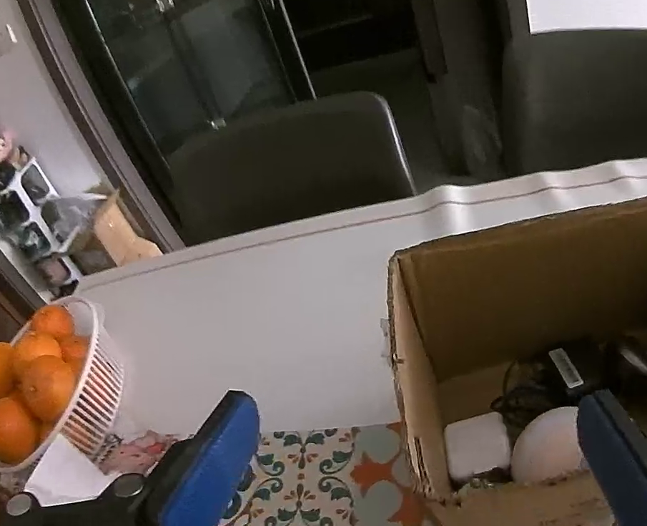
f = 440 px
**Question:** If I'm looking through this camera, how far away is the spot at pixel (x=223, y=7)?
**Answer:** 123.6 centimeters

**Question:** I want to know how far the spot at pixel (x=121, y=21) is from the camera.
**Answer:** 127.3 centimeters

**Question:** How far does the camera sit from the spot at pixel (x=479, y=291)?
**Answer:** 26.9 centimeters

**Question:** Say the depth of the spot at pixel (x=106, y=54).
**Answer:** 134.7 centimeters

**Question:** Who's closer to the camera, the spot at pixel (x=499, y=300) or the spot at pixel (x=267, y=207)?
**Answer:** the spot at pixel (x=499, y=300)

